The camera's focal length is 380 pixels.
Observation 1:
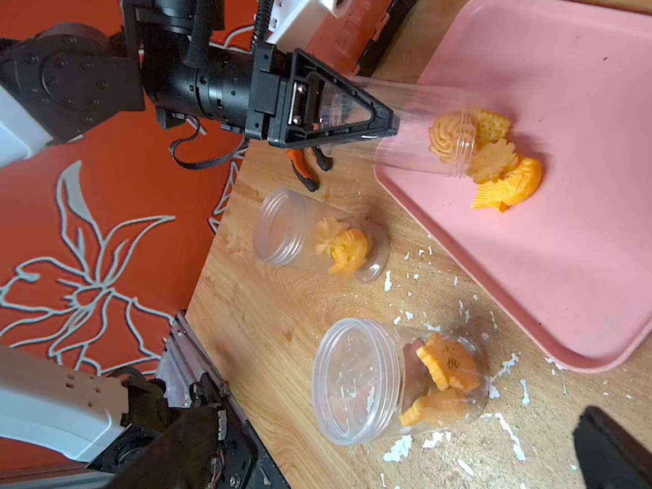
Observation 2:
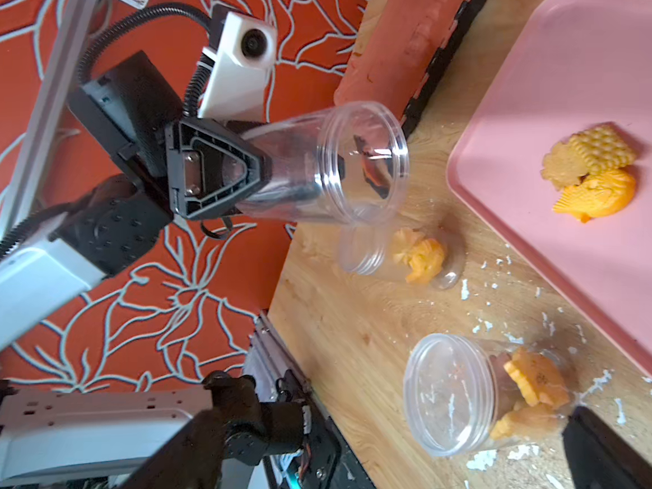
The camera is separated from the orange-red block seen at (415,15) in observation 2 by 0.46m.
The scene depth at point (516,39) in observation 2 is 0.36m.
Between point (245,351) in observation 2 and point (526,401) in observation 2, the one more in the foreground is point (526,401) in observation 2.
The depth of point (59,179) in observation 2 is 0.68m.
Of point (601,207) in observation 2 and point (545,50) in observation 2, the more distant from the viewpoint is point (545,50) in observation 2.
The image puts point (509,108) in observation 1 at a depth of 0.31m.
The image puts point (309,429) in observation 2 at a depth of 0.57m.
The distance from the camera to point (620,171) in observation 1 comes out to 0.23m.
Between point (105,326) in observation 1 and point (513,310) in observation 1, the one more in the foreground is point (513,310) in observation 1.
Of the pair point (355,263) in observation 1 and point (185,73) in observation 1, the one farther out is point (355,263) in observation 1.
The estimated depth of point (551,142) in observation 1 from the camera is 0.27m.
